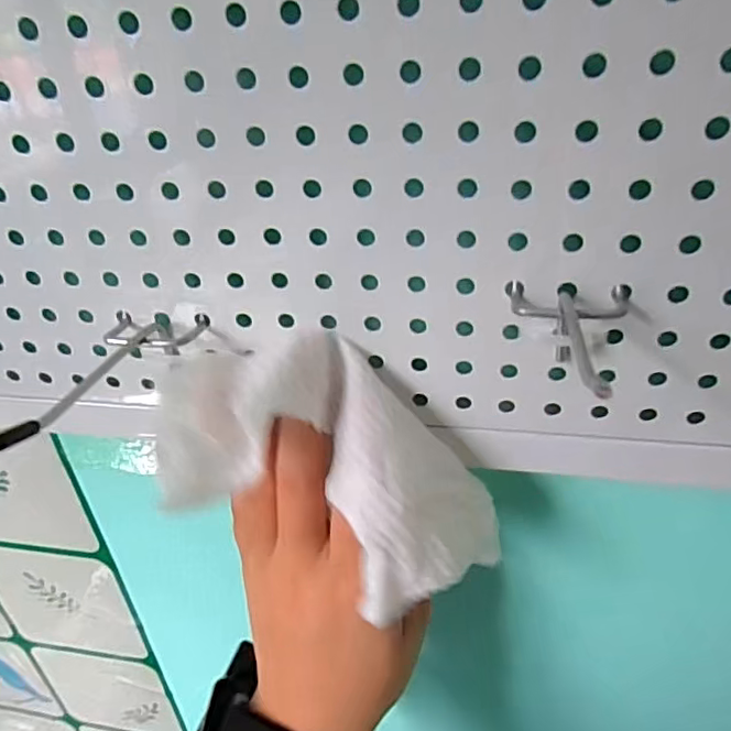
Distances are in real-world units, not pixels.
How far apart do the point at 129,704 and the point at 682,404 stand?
471 millimetres

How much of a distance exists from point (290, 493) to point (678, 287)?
148mm

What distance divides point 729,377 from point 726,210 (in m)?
0.06

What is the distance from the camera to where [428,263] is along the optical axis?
0.20 meters

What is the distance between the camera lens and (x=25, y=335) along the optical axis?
249mm

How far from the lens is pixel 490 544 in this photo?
24.5 centimetres

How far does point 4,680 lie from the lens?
0.49 m

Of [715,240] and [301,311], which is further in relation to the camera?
[301,311]

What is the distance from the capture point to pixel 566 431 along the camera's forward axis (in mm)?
225

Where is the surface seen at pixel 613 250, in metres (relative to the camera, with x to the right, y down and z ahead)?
(0.073, -0.034, 0.182)

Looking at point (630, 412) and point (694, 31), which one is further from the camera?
point (630, 412)

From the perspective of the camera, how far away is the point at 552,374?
0.21 m

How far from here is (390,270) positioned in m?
0.20

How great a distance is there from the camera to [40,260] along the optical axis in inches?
8.88

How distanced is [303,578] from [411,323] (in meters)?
0.11

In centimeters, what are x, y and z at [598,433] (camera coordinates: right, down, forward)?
(8.4, 2.4, 22.3)

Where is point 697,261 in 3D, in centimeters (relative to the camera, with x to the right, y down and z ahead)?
(9.6, -3.0, 17.9)

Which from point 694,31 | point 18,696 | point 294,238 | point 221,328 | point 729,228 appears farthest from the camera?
point 18,696

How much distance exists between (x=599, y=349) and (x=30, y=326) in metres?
0.21

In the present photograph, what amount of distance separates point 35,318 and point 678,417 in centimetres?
24.2

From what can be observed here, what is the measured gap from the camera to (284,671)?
0.25 metres

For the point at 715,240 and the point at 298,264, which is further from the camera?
the point at 298,264

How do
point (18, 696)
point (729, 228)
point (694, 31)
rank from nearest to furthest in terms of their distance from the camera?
point (694, 31) → point (729, 228) → point (18, 696)
